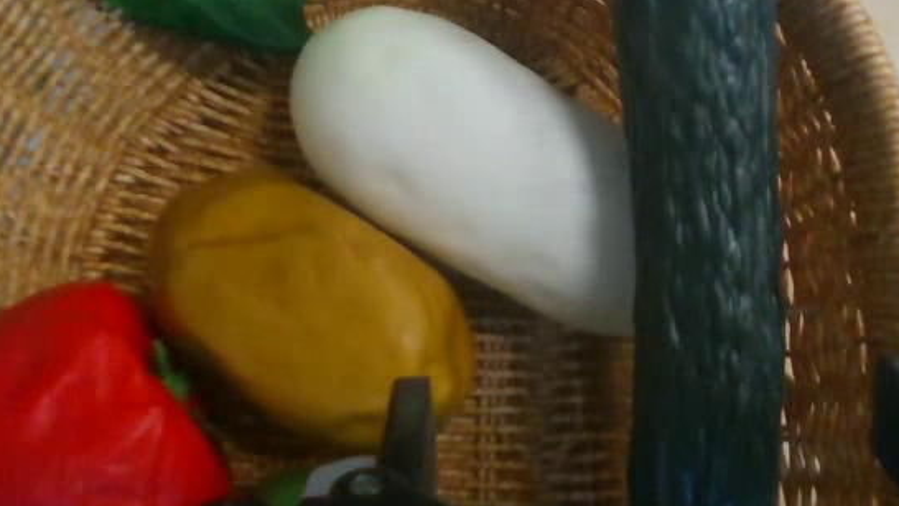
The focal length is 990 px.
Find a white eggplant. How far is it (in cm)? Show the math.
Location: (465, 182)
Edge pixels: (431, 252), (534, 72)
Apparent size = √((534 - 431)² + (252 - 72)²) = 207 px
Real size ≈ 5.6 cm
Distance from the camera = focal length · real size / apparent size = 990 · 5.6 / 207 = 26.8 cm
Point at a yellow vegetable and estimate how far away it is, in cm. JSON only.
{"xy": [310, 304], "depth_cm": 24.1}
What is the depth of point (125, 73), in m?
0.292
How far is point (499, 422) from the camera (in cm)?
28.3
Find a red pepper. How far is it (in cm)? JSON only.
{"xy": [60, 455], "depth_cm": 20.9}
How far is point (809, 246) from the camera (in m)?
0.262
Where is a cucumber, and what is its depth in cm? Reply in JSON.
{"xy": [700, 163], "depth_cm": 21.0}
